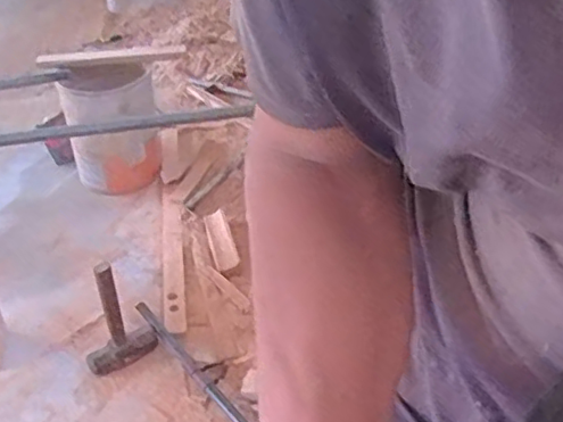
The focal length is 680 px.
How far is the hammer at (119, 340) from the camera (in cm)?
150.7
